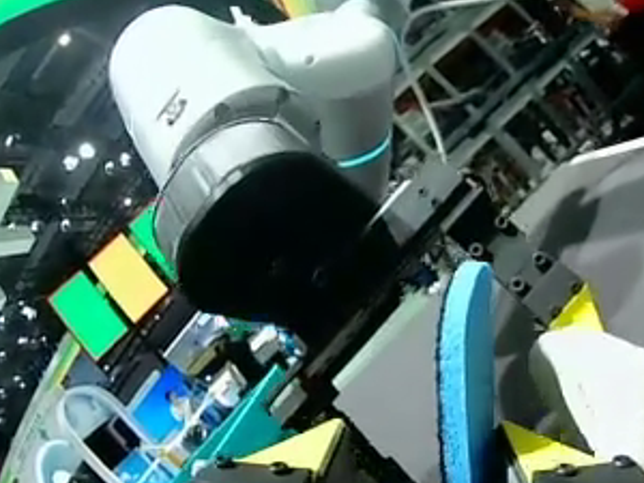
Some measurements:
Answer this for the image: pixel column 69, row 417 closer to the camera than the insole located at column 462, row 458?
A: Yes B: No
=> B
Depth to pixel column 411, row 116, please.
A: 6.46 m B: 4.54 m C: 2.24 m D: 3.19 m
=> C
What's the z-distance of pixel column 449, row 123 from the camera?
A: 0.31 m B: 1.13 m C: 0.59 m D: 2.17 m
=> D
